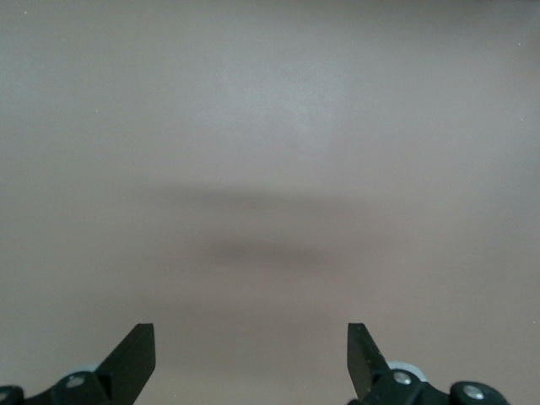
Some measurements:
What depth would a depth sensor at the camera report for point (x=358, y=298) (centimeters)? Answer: 58.4 centimeters
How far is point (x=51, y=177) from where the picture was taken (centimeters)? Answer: 54.8 centimeters
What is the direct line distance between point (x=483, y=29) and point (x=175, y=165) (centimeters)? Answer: 52.7 centimeters
